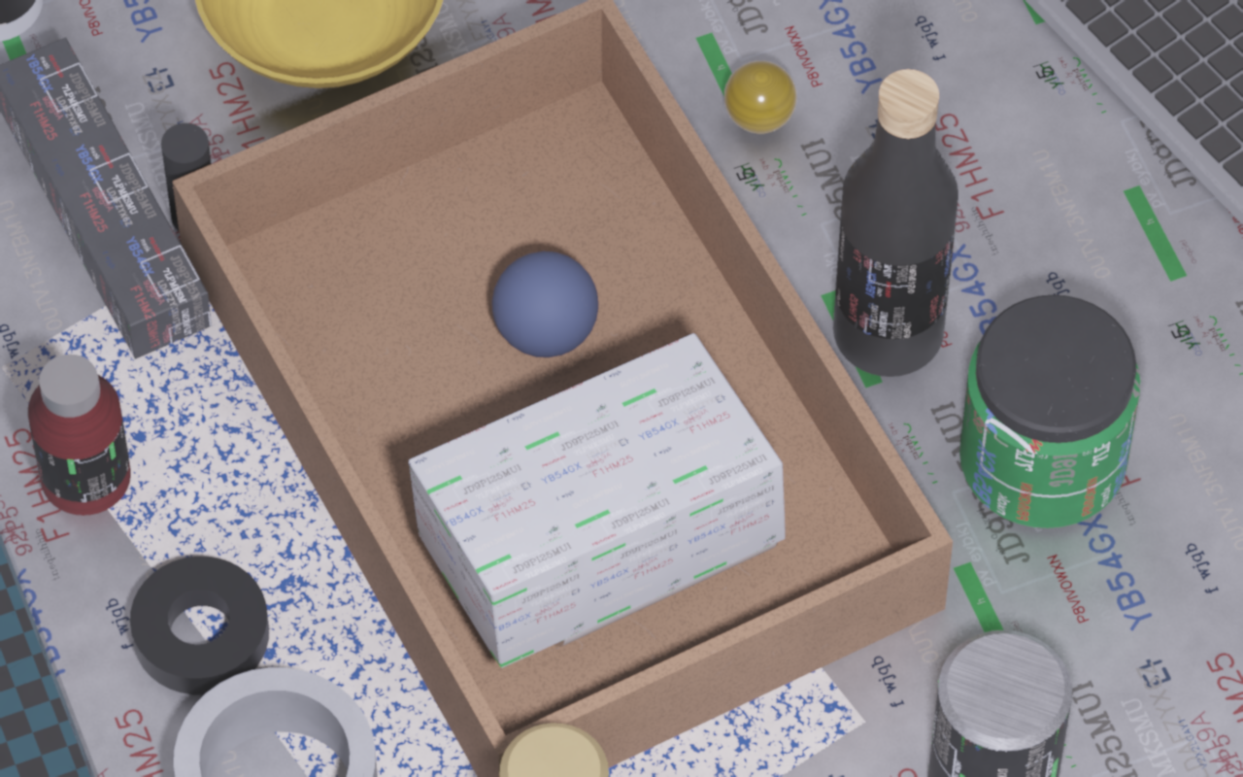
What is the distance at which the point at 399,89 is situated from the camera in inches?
113.02

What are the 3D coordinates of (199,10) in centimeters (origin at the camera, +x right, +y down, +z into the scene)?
(-23.1, -20.7, 293.7)

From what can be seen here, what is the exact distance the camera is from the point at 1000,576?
281.0 cm

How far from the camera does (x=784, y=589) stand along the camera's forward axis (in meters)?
2.802

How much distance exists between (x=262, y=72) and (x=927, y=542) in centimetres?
46.8

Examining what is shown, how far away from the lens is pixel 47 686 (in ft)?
12.420

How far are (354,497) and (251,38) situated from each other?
1.113 feet

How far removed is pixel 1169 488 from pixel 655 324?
0.946 ft

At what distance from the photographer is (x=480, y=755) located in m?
2.720

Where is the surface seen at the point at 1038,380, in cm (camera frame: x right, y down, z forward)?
(21.4, -0.4, 274.9)

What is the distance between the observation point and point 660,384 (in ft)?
8.968

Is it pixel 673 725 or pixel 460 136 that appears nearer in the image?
pixel 673 725

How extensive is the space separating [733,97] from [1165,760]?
17.48 inches

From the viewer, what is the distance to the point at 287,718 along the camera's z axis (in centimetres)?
275.0

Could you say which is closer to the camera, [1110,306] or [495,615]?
[495,615]

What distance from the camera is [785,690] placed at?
277.7cm
